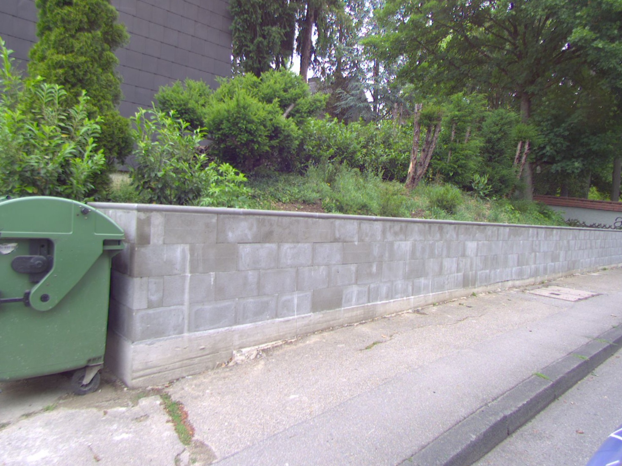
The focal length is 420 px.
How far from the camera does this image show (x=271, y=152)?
7.67 meters

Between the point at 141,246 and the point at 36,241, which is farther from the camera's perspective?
the point at 141,246

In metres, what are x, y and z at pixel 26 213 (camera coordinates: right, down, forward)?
(-1.86, -0.12, 2.64)

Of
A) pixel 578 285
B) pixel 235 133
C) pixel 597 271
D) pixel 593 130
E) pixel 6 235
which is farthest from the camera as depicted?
pixel 593 130

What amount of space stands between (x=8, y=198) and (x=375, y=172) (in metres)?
9.24

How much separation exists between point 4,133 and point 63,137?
88 cm

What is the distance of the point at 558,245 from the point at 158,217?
31.9 ft

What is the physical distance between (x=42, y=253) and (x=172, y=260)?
3.17ft

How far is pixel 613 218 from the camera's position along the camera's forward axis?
20.7 m

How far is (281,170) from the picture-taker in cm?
866

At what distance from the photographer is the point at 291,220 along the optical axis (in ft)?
14.3

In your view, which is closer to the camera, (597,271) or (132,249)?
(132,249)

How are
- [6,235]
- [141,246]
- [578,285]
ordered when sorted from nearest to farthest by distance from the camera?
[6,235] → [141,246] → [578,285]

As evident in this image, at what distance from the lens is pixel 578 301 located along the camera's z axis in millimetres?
7348

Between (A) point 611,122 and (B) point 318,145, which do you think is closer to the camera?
(B) point 318,145

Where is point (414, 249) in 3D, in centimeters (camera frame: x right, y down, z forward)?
(143, 22, 596)

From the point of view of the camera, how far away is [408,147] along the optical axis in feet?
38.7

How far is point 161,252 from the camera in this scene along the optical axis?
339 centimetres

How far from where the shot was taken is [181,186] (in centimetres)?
513

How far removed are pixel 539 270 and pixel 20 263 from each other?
959 cm

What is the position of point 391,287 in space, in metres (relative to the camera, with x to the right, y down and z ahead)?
(1.06, 0.68, 5.63)

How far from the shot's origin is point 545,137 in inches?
688

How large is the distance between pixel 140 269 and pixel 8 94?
98.6 inches
